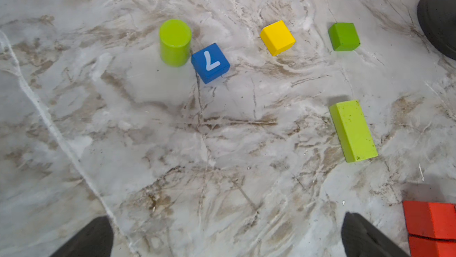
Centring the green cube at [344, 38] horizontally in the photo means moving it to the left.
The displacement taking the lime green brick at [354, 133] to the dark blue cube at [211, 64], expressed in the camera's left/right, up/down and forward/back, is 15.3cm to the left, 6.8cm up and 1.0cm back.
The side of the image the lime green wooden cylinder must move toward to reach the yellow cube at [278, 38] is the right.
In image terms, the vertical direction the lime green brick at [354, 133] must move to reach the lime green wooden cylinder is up.
